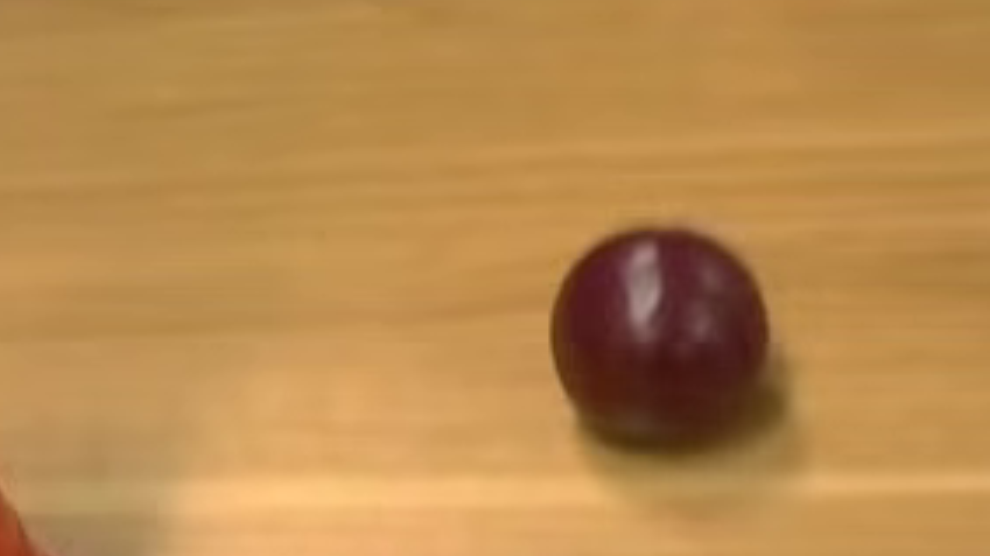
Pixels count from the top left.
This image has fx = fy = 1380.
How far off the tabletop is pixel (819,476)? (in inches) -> It's 0.0 inches up.
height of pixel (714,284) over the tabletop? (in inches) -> Its height is 1.6 inches.
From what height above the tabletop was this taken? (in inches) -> The camera is at 9.3 inches.
